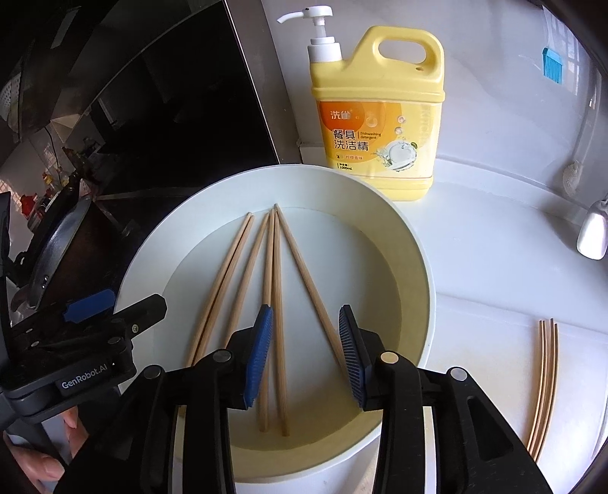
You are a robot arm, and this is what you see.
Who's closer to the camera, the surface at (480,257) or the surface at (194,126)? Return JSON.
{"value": "surface at (480,257)"}

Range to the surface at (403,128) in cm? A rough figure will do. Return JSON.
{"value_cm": 20}

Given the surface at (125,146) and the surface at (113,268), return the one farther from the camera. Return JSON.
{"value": "surface at (125,146)"}

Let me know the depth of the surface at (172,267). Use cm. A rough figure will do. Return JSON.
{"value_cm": 26}

